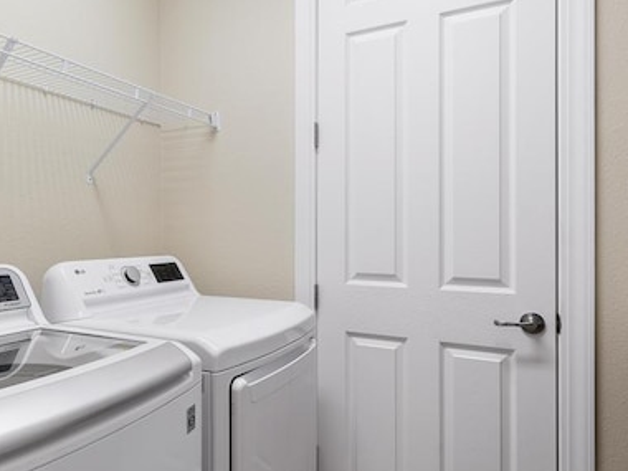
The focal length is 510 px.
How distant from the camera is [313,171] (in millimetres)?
2030

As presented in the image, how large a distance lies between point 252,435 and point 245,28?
1622 millimetres

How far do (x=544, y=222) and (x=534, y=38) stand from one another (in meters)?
0.58

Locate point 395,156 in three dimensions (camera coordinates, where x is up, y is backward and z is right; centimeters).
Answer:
(29, -193, 28)

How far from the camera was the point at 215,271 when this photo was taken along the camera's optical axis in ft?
7.14

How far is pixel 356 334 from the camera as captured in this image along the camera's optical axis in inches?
78.4

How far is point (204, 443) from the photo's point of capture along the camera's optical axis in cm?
117

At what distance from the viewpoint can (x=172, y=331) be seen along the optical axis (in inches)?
49.4

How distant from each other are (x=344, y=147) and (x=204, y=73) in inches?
28.8

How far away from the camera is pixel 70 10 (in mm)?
1784

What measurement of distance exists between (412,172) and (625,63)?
2.19ft

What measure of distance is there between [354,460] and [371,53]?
152 cm

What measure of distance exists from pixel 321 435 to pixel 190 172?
48.1 inches

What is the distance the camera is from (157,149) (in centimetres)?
227

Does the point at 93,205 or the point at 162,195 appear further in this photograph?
the point at 162,195

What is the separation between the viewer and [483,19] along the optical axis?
1.83 metres

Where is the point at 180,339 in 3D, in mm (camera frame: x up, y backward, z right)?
(-250, -1196, -322)

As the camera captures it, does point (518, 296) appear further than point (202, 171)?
No

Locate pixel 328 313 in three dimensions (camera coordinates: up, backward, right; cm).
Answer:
(-30, -202, 4)

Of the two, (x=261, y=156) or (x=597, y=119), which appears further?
(x=261, y=156)

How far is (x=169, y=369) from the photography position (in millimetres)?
1002
